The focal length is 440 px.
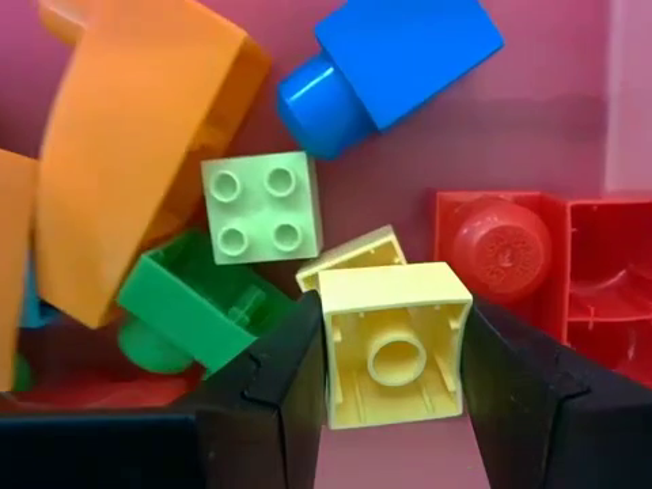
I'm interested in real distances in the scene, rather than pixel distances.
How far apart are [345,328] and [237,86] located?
0.074 m

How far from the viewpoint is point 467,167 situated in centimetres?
14.6

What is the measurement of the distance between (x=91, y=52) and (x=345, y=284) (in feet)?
0.297

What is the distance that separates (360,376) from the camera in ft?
0.331

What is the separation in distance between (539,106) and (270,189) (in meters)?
0.092

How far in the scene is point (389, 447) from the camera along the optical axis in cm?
16.9

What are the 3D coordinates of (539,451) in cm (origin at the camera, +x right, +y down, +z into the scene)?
(3.2, 3.1, 6.3)

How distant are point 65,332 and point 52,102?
0.272ft

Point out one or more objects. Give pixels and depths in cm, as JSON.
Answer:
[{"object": "small yellow block", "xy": [397, 356], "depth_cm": 9.9}]

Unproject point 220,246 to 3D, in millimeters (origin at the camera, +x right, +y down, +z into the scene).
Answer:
(-29, 1, 125)

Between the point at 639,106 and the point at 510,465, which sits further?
the point at 639,106

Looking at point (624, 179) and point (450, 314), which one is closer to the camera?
point (450, 314)

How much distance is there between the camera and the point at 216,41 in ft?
0.379

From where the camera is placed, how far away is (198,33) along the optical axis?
0.378ft

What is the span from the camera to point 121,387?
162mm

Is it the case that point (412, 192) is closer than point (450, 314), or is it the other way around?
point (450, 314)

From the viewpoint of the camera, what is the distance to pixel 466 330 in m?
0.090

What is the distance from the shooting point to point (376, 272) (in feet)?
0.348
